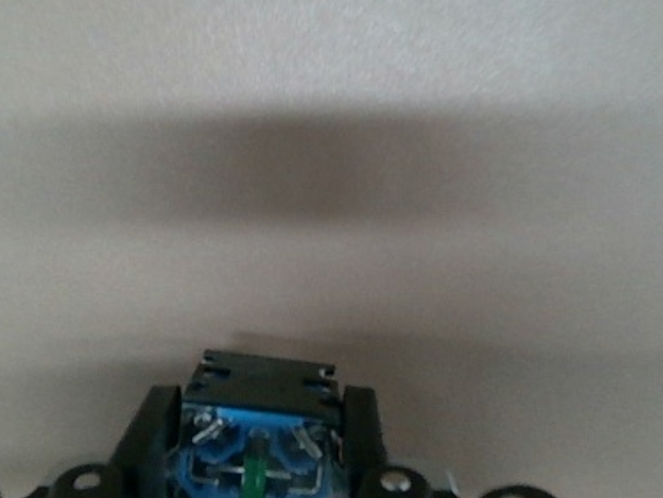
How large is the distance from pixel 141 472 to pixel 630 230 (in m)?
0.131

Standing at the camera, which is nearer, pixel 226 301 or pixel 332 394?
pixel 332 394

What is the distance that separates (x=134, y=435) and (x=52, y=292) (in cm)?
6.7

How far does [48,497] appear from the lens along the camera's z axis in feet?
0.384

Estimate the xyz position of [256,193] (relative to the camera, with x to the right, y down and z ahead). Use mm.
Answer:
(-20, -15, 180)

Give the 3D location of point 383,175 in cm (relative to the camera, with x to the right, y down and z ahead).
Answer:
(1.3, -1.9, 17.8)

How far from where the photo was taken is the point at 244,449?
145 millimetres

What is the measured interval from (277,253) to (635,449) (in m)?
0.110

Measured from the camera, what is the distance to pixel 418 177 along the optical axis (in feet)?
0.583

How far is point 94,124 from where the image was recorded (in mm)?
177

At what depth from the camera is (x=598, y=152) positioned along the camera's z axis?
0.175m

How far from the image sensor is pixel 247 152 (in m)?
0.178

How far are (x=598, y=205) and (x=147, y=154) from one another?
0.389 ft

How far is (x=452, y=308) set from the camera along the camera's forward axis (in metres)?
0.185

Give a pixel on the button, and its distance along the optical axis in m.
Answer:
[253,482], 0.145 m

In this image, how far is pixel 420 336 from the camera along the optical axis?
18.7 centimetres

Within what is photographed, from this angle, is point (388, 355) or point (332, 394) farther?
point (388, 355)
